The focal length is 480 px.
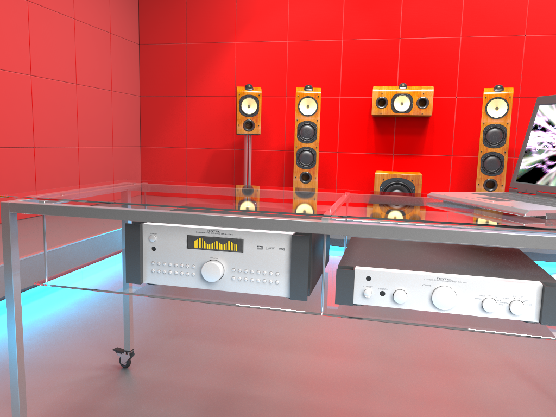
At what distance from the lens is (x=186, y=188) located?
1412 mm

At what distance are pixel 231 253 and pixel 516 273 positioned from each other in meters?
0.61

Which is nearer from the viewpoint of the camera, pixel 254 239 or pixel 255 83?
pixel 254 239

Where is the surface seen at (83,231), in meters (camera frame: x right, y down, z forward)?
(-1.22, 0.14, 3.02)

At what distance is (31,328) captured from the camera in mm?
2103

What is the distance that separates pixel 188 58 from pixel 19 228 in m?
2.37

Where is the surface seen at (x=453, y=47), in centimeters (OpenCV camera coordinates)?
(149, -137, 409)

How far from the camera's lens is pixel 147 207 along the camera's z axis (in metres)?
4.11

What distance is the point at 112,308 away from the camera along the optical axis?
2.38 metres

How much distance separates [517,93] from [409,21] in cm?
109

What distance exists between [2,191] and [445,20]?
367cm

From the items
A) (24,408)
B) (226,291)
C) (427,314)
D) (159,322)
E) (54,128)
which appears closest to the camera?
(427,314)

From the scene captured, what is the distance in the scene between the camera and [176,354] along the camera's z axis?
1884 millimetres

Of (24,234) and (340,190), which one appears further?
(24,234)

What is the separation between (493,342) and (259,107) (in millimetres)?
2646

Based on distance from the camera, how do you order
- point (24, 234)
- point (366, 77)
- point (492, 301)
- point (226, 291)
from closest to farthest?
1. point (492, 301)
2. point (226, 291)
3. point (24, 234)
4. point (366, 77)

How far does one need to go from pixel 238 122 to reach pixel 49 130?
1447 mm

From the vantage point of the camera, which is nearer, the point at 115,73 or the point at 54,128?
the point at 54,128

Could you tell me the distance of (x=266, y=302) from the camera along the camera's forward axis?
1.06 m

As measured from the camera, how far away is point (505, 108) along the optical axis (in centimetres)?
358

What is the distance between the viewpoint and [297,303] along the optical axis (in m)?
1.06

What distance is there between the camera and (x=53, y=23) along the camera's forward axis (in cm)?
356

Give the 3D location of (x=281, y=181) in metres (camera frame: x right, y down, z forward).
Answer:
(0.03, -0.26, 4.59)
